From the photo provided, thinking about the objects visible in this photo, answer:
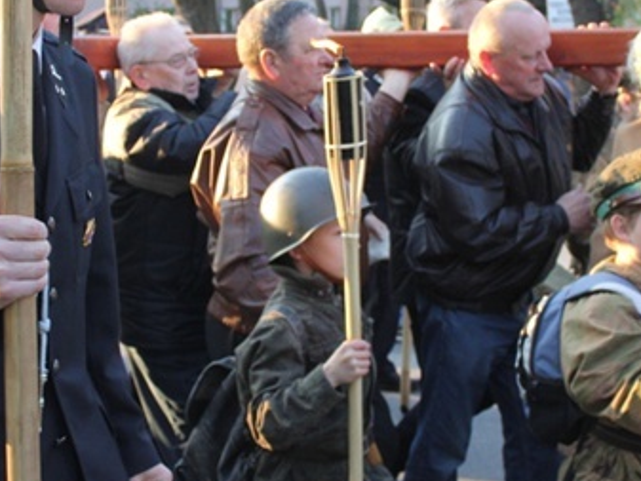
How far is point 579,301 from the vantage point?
158 inches

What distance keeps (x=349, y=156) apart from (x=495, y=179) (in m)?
1.34

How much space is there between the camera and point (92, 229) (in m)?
2.84

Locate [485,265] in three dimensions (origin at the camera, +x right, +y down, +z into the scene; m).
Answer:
(0.56, 0.08, 5.27)

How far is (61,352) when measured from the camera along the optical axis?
8.82 feet

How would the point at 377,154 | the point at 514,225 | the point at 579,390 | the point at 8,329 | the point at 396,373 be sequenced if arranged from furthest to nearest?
the point at 396,373
the point at 377,154
the point at 514,225
the point at 579,390
the point at 8,329

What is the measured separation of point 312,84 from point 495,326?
1.04 m

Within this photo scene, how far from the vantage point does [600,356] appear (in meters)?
3.88

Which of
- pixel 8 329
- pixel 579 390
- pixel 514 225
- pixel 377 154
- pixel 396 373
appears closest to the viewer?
pixel 8 329

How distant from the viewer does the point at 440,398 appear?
17.7 feet

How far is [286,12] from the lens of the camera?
5.29 metres

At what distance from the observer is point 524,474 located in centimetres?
537

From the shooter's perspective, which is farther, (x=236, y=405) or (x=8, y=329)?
(x=236, y=405)

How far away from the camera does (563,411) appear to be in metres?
4.10

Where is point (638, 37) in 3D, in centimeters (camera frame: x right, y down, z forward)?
(105, -67, 516)

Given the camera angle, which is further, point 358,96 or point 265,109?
point 265,109

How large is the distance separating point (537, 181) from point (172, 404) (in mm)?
1609

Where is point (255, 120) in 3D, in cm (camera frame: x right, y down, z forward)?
(-21, -40, 517)

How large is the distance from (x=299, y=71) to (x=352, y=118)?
49.9 inches

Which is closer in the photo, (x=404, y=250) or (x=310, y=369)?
(x=310, y=369)

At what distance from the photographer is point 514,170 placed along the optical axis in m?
5.25

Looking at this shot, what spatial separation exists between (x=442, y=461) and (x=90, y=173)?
9.33 feet

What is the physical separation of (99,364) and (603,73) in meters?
3.50
